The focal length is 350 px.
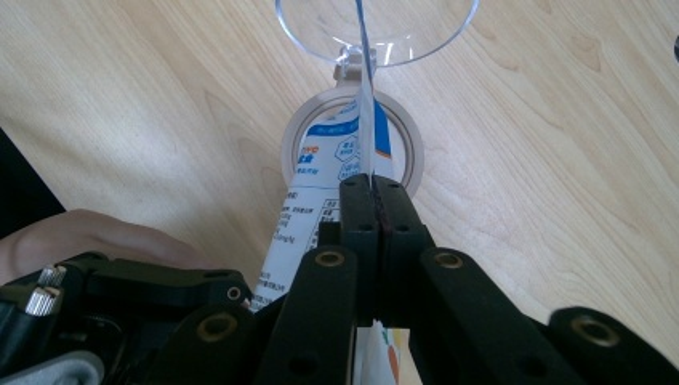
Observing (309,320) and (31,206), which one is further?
(31,206)

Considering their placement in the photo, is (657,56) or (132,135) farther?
(657,56)

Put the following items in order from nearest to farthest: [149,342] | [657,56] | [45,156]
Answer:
1. [149,342]
2. [45,156]
3. [657,56]

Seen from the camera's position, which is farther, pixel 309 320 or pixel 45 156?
pixel 45 156

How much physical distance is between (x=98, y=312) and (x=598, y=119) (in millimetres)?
376

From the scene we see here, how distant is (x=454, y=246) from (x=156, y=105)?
0.869ft

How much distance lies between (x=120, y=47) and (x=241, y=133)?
0.116 m

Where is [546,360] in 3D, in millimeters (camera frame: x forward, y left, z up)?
(49, -30, -24)

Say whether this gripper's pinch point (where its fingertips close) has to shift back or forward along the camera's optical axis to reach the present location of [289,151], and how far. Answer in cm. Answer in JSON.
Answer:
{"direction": "forward", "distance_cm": 7.5}

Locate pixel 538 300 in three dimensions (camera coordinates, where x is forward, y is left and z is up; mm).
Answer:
(293, -169, -92)

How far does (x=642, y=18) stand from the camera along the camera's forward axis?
0.310 m

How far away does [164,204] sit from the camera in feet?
0.886

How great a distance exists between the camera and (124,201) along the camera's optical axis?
268 mm

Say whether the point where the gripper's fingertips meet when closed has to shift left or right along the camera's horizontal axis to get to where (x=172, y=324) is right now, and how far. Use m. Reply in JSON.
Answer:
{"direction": "left", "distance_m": 0.070}

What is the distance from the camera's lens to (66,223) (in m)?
0.147

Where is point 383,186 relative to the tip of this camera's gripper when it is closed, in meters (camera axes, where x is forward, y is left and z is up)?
(0.005, -0.006, 0.008)

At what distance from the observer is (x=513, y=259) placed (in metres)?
0.292

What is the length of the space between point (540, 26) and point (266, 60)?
0.782ft

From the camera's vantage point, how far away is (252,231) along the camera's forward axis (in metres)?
0.275

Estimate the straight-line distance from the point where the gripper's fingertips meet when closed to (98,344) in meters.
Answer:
0.101

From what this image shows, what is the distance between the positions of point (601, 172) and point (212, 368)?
0.356 m

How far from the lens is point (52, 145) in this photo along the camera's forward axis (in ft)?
0.870

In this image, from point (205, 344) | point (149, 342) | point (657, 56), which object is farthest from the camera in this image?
point (657, 56)

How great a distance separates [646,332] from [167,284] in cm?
38.3

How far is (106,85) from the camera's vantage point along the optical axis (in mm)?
270

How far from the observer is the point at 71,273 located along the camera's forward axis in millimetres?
113

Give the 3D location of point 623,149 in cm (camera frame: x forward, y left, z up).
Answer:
(30.4, -25.1, 3.7)
